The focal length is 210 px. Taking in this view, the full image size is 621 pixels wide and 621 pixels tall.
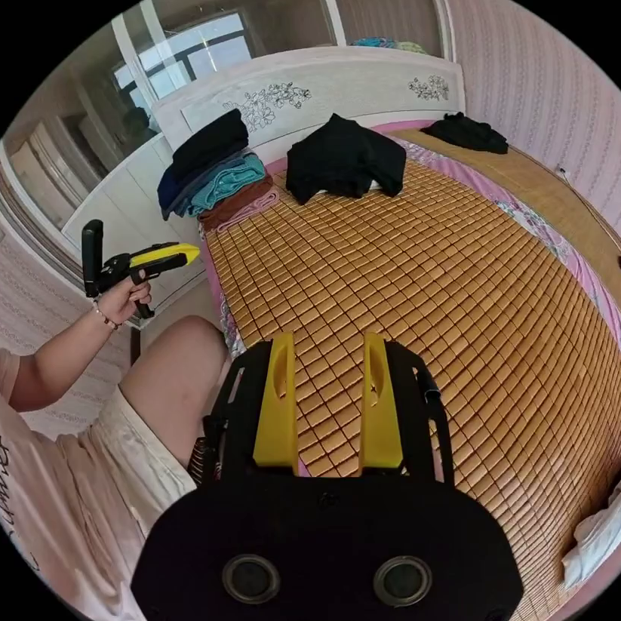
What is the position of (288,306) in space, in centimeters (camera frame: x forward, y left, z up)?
(38.0, 3.9, 0.7)

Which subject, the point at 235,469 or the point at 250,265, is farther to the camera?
the point at 250,265

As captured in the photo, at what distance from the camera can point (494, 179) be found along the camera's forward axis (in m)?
0.490

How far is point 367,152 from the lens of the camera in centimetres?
43.5

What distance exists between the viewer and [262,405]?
0.243 feet

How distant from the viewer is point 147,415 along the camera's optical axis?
0.870 feet

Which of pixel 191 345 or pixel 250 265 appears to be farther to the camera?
pixel 250 265

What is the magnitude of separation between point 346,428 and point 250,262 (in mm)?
384

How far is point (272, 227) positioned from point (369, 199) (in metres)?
0.256

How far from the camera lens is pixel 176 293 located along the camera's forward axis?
46.52 inches

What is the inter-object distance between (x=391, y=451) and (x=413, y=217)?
0.509m

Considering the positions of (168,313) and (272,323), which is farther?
(168,313)

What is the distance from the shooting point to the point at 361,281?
374 mm

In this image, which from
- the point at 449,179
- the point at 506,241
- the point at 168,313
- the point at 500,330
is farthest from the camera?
the point at 168,313

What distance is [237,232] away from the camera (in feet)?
1.765

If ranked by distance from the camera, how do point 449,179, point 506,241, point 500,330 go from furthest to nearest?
point 449,179 > point 506,241 > point 500,330

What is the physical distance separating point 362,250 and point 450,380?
0.952 feet

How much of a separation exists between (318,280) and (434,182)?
49.6 cm

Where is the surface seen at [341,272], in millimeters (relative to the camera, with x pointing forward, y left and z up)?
(394, -57, 73)

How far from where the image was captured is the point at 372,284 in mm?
367

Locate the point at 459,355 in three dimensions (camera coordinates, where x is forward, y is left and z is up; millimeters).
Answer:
(273, -232, -65)

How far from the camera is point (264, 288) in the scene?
41.5 centimetres

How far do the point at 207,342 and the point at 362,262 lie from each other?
33.7 cm
